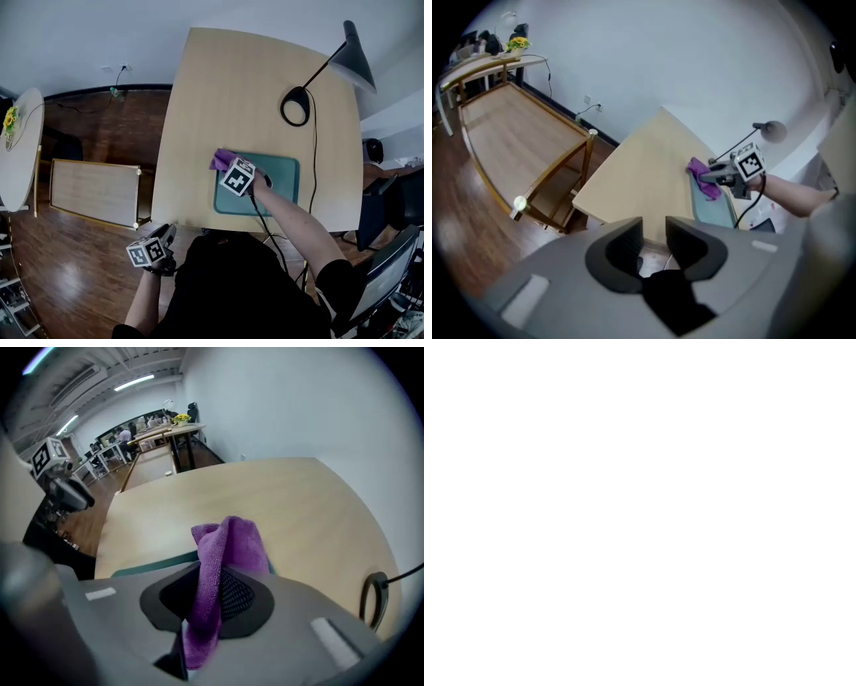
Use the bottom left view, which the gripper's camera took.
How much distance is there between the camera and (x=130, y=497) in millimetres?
231

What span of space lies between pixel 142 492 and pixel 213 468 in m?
0.212

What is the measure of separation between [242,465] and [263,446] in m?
0.676

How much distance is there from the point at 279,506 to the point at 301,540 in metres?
0.082

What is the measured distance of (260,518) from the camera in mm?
175

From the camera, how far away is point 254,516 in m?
0.178

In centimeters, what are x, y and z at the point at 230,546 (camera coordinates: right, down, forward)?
(2.3, 4.1, 11.7)

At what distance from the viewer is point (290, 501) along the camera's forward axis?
195 mm

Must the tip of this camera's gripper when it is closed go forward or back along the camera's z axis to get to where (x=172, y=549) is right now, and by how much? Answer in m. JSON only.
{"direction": "forward", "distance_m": 0.044}

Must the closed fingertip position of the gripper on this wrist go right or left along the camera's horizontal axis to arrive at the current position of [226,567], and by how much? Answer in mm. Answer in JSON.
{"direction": "right", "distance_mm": 22}

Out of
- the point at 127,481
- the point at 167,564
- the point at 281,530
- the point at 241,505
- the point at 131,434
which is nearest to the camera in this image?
the point at 167,564

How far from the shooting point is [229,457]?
1339 millimetres

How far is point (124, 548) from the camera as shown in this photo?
15.1 cm

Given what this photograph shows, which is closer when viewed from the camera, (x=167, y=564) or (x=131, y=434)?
(x=167, y=564)

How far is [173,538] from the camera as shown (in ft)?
0.529

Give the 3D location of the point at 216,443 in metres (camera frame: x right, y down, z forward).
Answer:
(0.083, -1.220, 1.552)

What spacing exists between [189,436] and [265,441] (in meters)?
0.993

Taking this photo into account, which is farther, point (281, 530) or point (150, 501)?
point (150, 501)

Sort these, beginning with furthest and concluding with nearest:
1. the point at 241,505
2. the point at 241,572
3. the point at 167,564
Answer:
the point at 241,505
the point at 167,564
the point at 241,572

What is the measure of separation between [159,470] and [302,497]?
0.581 m

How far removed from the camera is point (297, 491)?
8.38 inches

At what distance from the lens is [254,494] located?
0.213m

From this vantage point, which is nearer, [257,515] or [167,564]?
[167,564]

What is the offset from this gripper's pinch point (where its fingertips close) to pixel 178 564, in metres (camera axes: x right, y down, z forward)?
(-0.040, 0.022, 0.027)

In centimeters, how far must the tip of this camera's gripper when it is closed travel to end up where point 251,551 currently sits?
5.7

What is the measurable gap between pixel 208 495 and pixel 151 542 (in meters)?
0.146

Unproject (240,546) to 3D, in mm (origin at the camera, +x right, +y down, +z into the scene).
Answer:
(35, 41, 117)
